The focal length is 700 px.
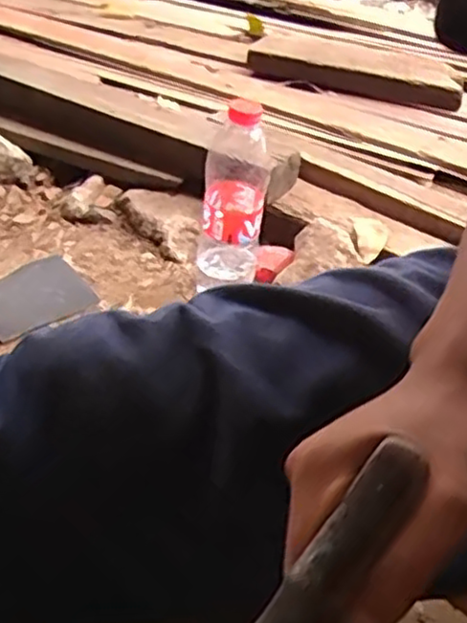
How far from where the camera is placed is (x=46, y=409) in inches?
16.06

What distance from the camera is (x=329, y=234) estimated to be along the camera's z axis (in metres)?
0.755

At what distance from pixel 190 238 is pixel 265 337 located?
0.449 meters

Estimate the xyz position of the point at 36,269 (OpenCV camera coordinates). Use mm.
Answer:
(-221, -49, 802)

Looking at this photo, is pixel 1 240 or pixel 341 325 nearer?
pixel 341 325

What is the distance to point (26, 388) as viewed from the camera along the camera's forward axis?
1.377 ft

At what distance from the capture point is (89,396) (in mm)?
404

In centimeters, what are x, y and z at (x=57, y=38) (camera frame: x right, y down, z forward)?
(-35.4, -55.1, 138.7)

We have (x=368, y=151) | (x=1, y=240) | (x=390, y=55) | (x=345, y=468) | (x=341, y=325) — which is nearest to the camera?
(x=345, y=468)

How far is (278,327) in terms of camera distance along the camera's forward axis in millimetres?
397

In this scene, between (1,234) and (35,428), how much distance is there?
20.44 inches

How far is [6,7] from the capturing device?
4.650 ft

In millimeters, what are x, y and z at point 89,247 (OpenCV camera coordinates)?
(-171, -77, 839)

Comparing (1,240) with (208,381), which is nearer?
(208,381)

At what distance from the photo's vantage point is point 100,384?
0.405 meters

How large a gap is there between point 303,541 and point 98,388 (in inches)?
7.19

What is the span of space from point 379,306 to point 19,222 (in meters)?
0.623

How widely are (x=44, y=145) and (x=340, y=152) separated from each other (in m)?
0.419

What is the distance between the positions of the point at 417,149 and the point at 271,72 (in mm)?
354

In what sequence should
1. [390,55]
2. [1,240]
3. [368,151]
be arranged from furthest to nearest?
[390,55], [368,151], [1,240]

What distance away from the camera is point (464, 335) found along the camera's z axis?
294mm

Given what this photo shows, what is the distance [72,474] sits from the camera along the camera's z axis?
39.9 centimetres

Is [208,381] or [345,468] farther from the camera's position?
[208,381]
